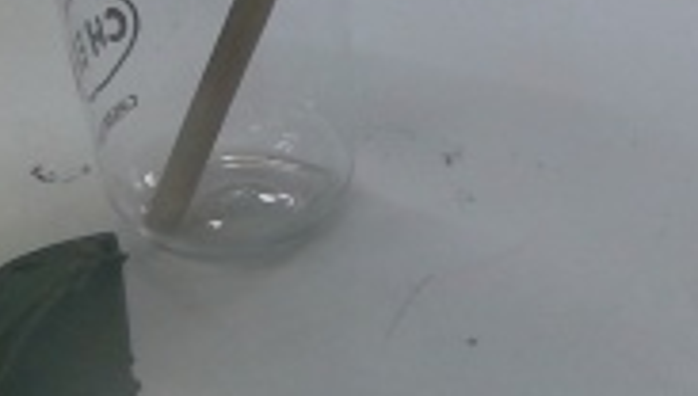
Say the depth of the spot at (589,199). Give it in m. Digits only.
0.245
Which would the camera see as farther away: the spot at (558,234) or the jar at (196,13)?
spot at (558,234)
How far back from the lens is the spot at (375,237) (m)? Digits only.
0.236
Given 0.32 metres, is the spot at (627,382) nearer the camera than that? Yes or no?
yes
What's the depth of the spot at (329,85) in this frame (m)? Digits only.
0.211
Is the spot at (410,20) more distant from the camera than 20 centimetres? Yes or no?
yes
